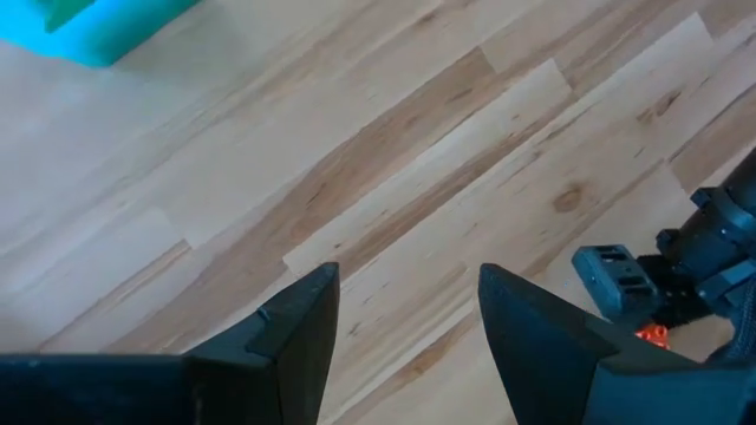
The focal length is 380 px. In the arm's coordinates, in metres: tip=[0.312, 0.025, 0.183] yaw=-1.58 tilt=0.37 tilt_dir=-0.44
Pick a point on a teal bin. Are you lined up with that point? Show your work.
Teal bin: pixel (88, 31)
Spot straight below the gripper: (354, 236)
Gap right in the image ≈ -0.164 m
Gap up in the image ≈ 0.127 m
Image right, in the arm's axes = (cos(yaw), sin(yaw)) = (cos(-1.58), sin(-1.58)) = (-0.009, -1.000)
Image up, in the arm's axes = (-sin(yaw), cos(yaw)) = (1.000, -0.009)
Move = gap right * image right + gap up * image up = -0.164 * (-0.009, -1.000) + 0.127 * (1.000, -0.009) = (0.128, 0.163) m
Target = tip + move = (0.312, 0.025) + (0.128, 0.163) = (0.440, 0.188) m
Length of the move = sqrt(0.128^2 + 0.163^2) = 0.207 m
Lined up (within 0.02 m)? 0.207 >= 0.02, so no
